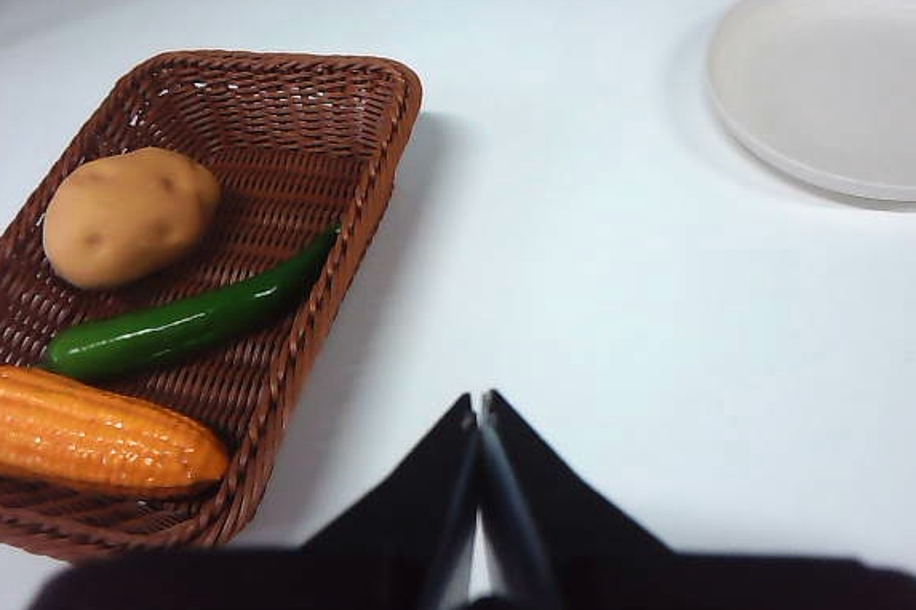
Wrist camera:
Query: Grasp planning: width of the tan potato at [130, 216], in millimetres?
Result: Approx. 61 mm
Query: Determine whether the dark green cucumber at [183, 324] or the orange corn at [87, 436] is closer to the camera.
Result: The orange corn
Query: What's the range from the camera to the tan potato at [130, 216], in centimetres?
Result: Approx. 35.2 cm
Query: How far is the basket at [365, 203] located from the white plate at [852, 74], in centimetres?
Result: Approx. 30.7 cm
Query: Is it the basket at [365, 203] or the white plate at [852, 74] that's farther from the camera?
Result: The white plate
